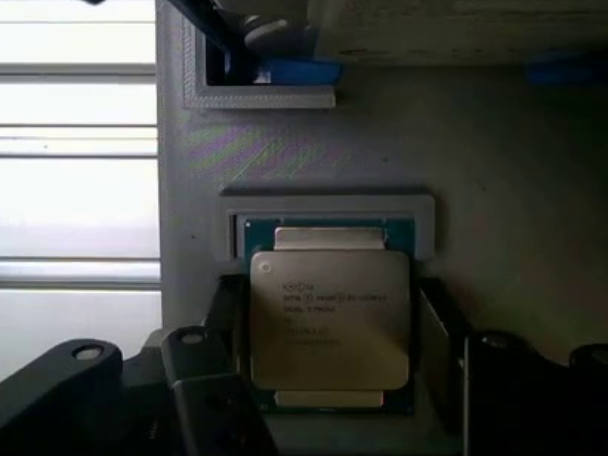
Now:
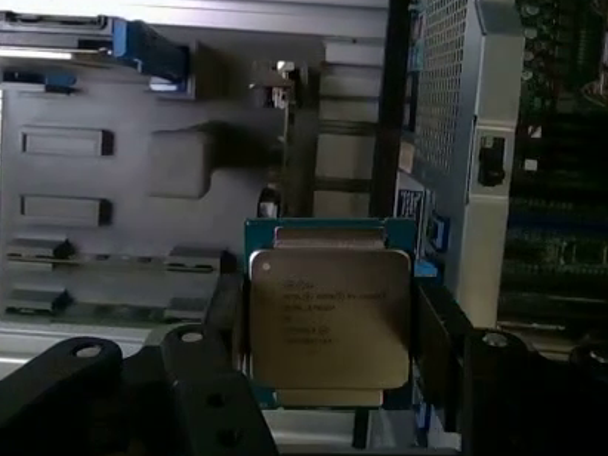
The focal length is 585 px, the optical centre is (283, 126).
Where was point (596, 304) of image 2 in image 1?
out of view
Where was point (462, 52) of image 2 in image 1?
out of view
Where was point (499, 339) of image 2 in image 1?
on the gripper
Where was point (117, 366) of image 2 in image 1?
on the gripper
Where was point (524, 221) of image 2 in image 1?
out of view
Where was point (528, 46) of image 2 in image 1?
out of view
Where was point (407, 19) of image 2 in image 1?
out of view
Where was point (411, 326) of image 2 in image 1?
on the gripper
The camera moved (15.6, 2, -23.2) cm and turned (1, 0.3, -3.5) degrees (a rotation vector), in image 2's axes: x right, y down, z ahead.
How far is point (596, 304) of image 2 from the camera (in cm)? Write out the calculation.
Match in image 1: out of view, so can't triangulate
Depth ≈ 38.5 cm
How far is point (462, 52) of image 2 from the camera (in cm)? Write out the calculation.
Match in image 1: out of view, so can't triangulate
Depth ≈ 25.6 cm
